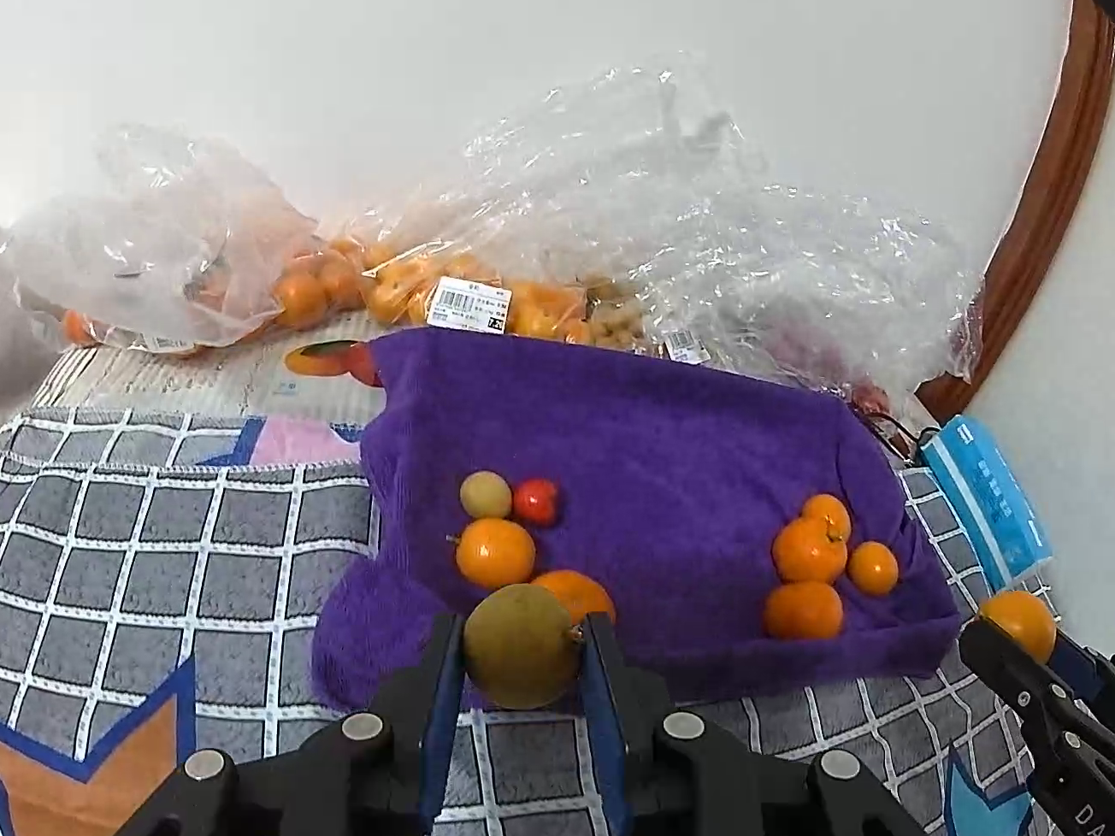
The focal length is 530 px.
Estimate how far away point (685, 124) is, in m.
0.339
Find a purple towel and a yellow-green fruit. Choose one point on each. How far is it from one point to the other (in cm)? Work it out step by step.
Purple towel: at (682, 468), depth ≈ 31.4 cm
Yellow-green fruit: at (521, 654), depth ≈ 10.5 cm
Offset in the image plane ≈ 11.1 cm
Depth offset = 31.4 − 10.5 = 20.9 cm
Distance = √(offset in the image plane² + depth offset²) = √(11.1² + 20.9²) = 23.7 cm
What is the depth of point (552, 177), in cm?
31.6
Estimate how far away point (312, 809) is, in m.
0.058
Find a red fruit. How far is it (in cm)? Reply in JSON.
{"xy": [535, 499], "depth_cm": 24.7}
